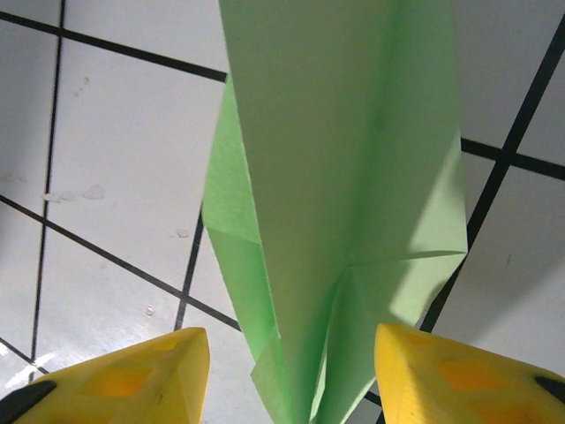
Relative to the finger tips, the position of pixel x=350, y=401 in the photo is lower.
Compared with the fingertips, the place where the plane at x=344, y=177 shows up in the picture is higher.
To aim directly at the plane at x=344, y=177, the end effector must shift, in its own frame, up.
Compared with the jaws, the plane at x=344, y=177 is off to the right.
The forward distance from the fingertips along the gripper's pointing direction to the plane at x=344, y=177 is 3.1 cm.
